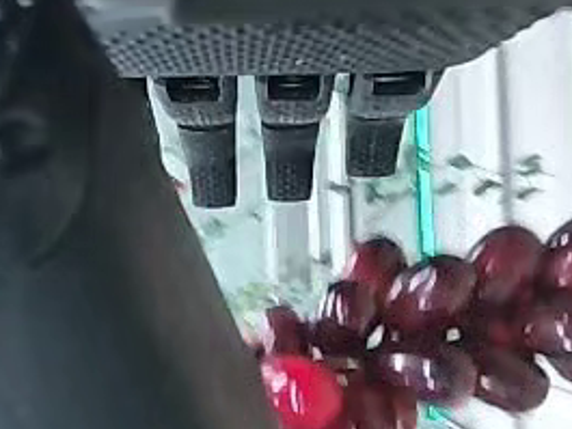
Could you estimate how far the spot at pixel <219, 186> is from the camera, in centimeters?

17.2 cm

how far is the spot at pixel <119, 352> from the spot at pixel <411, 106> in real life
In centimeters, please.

9.5 cm

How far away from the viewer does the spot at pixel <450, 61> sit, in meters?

0.088 m

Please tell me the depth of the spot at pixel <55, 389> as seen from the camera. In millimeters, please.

57 mm

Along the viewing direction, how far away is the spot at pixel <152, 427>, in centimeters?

6.3 cm

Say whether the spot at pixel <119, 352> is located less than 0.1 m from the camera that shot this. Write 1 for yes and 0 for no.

1

